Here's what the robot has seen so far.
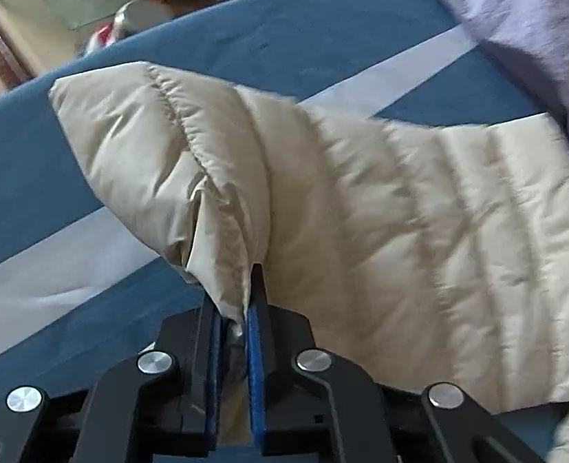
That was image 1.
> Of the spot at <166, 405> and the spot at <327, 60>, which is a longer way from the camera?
spot at <327, 60>
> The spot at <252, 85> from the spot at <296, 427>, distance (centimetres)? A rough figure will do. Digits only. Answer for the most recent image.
19
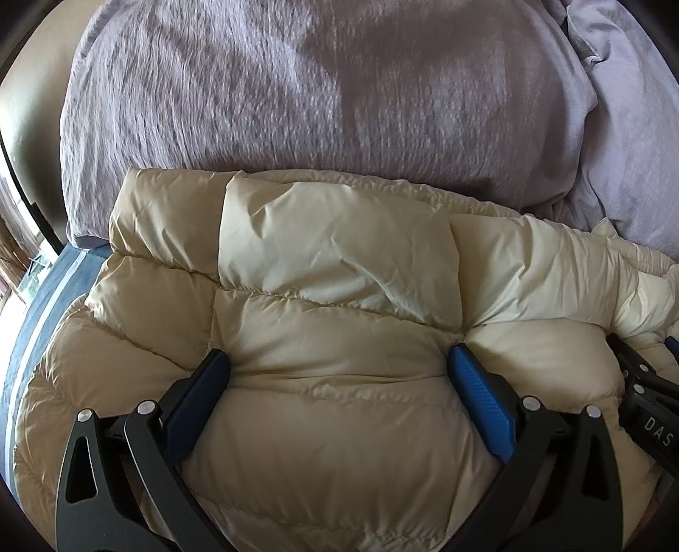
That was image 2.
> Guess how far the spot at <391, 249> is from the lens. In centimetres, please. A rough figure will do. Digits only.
10
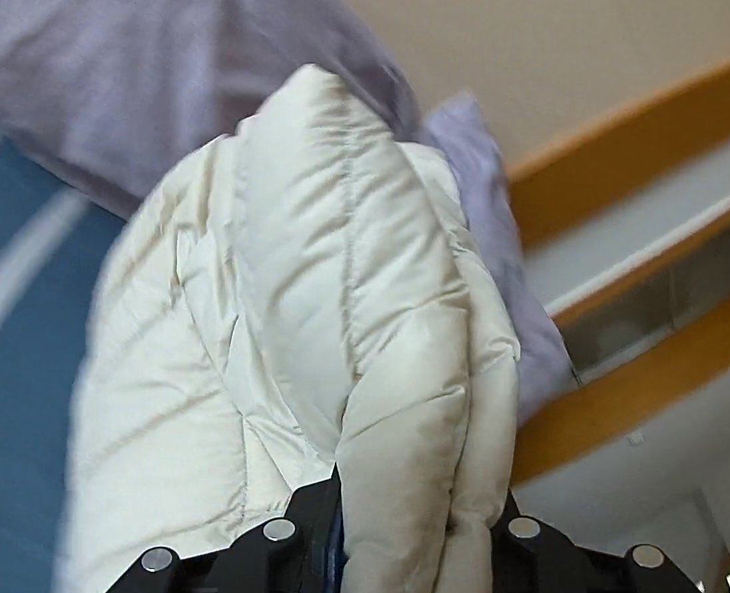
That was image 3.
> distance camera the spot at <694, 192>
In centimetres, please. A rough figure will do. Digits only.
67
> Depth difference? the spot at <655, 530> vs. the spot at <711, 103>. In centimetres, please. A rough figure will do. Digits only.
216
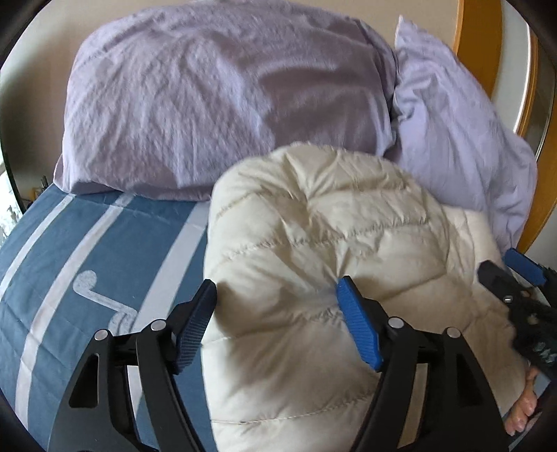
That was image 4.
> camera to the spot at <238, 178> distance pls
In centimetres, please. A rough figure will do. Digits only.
16
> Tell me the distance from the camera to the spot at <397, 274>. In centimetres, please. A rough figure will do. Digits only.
12
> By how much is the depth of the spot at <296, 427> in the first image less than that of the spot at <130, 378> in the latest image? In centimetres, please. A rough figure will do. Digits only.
4
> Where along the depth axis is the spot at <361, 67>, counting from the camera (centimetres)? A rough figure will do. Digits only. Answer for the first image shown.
27
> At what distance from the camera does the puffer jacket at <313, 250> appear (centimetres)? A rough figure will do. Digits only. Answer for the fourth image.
12
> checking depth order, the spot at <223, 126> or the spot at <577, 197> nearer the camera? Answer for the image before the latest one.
spot at <223, 126>
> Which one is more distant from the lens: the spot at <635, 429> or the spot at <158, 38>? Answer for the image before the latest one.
spot at <635, 429>
